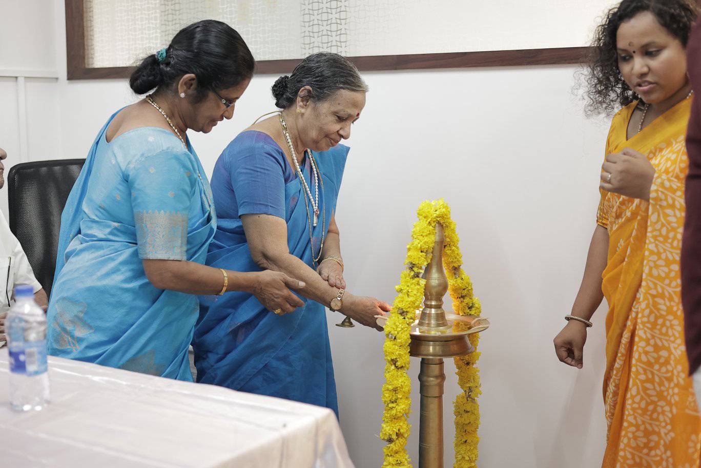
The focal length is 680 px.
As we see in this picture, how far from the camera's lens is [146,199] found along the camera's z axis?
1.65 meters

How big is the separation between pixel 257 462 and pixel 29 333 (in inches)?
18.9

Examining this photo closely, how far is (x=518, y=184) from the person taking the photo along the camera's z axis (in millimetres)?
2410

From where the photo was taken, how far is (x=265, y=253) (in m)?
2.04

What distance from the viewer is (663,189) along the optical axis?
158 centimetres

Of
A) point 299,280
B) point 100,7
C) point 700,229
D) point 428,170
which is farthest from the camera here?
point 100,7

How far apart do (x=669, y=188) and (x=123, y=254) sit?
4.41 ft

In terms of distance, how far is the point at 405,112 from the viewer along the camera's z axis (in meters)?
2.56

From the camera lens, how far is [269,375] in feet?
7.06

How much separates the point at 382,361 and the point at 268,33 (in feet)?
4.71

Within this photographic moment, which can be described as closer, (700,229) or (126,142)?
(700,229)

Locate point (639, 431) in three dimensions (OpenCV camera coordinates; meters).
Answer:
(0.72, 0.49, 1.69)

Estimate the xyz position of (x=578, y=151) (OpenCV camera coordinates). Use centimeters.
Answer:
(78, -28, 232)

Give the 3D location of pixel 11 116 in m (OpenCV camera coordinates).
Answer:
(-1.65, -0.57, 3.29)

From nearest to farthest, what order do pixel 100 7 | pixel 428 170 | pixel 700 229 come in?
pixel 700 229 < pixel 428 170 < pixel 100 7

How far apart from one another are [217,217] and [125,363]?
585 mm

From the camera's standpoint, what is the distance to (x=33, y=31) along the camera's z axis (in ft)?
10.8

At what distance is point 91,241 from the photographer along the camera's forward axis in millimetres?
1770

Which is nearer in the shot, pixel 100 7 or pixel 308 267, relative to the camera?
pixel 308 267

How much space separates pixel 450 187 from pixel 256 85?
94 cm

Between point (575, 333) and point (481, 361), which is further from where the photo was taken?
point (481, 361)

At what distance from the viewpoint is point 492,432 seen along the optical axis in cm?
256

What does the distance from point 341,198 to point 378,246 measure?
0.25 metres
